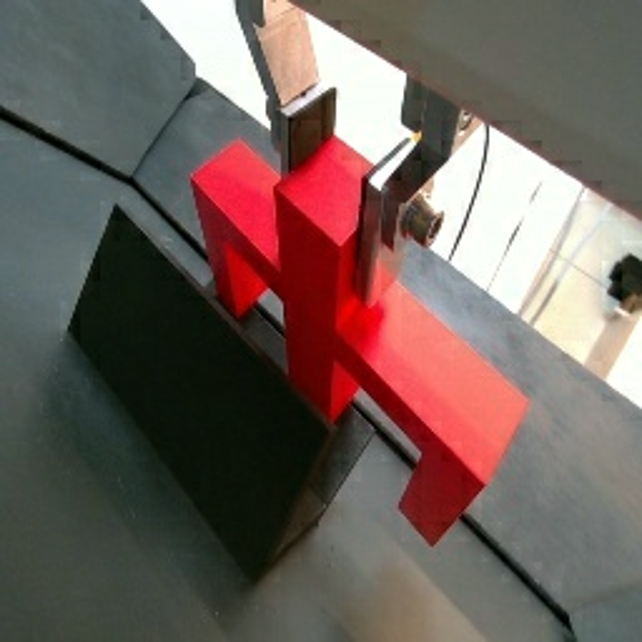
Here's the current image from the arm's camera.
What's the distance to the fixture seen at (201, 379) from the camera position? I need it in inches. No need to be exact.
6 in

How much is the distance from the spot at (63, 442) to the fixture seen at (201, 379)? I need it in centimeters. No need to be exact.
5 cm

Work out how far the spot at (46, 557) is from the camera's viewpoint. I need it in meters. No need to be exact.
0.10 m

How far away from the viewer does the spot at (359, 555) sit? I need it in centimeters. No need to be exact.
19 cm

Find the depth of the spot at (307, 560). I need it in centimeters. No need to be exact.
16 cm

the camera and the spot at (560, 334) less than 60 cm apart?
no

